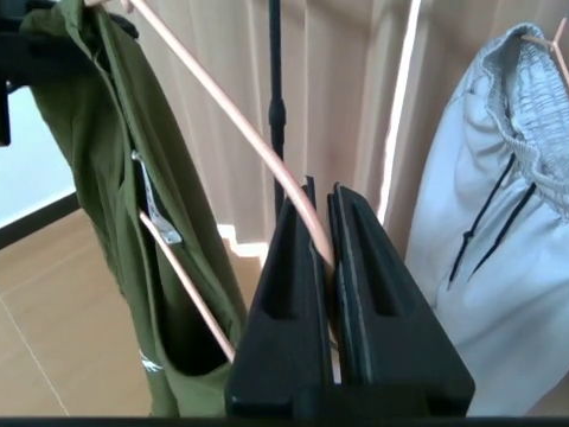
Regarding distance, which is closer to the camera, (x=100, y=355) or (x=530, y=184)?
(x=530, y=184)

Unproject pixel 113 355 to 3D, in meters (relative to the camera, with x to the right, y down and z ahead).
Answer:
(-0.562, 0.467, 1.266)

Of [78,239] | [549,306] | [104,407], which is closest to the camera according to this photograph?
[549,306]

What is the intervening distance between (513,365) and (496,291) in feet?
0.335

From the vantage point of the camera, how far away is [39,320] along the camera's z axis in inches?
54.22

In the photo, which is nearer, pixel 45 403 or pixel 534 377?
pixel 534 377

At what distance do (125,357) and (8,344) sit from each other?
0.426 m

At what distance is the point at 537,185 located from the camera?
0.352m

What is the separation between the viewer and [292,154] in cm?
102.1

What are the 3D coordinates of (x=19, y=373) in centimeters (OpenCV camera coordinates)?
(-85.3, 51.4, 124.1)

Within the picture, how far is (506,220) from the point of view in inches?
16.15

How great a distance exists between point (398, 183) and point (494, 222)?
1.309ft

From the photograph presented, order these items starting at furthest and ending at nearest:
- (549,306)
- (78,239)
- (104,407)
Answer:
(78,239) → (104,407) → (549,306)

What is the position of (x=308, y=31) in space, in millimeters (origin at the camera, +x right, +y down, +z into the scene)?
(48, -349, 732)

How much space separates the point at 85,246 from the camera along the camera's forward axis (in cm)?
163.1

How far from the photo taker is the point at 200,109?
112.7 cm

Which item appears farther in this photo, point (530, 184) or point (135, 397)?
point (135, 397)

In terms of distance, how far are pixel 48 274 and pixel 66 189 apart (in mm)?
421

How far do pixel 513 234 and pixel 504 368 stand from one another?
0.180m

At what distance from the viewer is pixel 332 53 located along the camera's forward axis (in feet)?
2.351

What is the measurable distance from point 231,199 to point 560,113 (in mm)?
1045

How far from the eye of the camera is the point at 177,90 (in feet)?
3.892

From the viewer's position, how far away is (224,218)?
147.4cm
